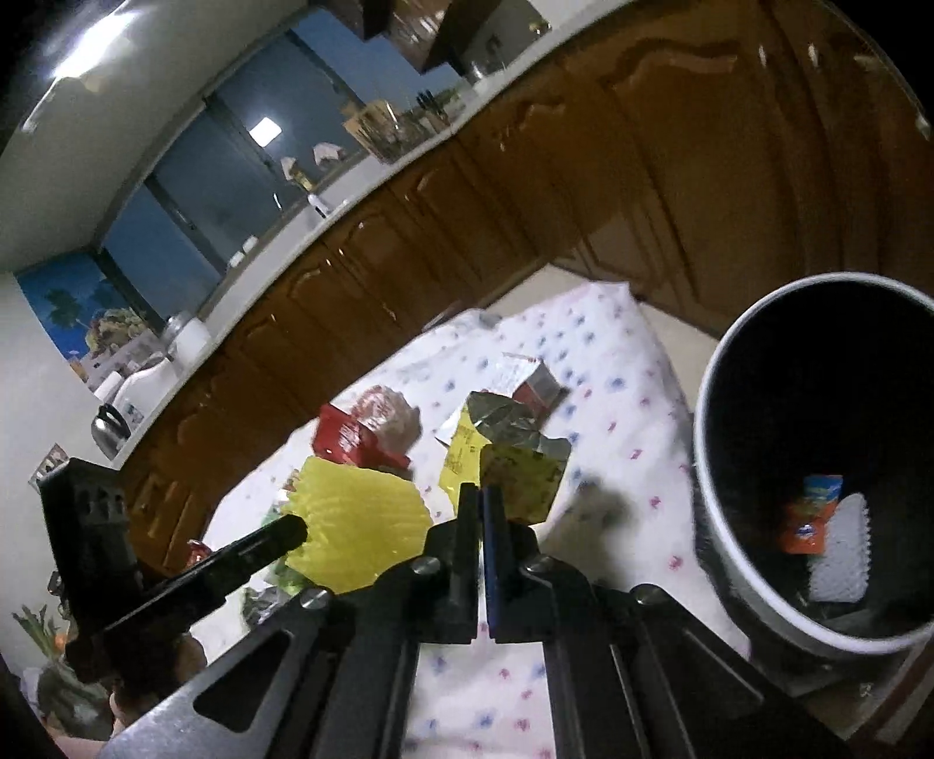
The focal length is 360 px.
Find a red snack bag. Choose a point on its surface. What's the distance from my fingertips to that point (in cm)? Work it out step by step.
Where the fingertips would meet: at (479, 500), depth ≈ 12.9 cm
Red snack bag: at (342, 438), depth ≈ 28.0 cm
Forward = object depth − fingertip depth = 28.0 − 12.9 = 15.1 cm
Right of the fingertips ≈ -11.1 cm
Down from the fingertips ≈ -0.6 cm
Distance = √(forward² + right² + down²) = √(15.1² + (-11.1)² + (-0.6)²) = 18.8 cm
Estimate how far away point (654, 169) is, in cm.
50.4
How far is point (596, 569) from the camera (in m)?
0.148
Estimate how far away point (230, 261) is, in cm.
174.6
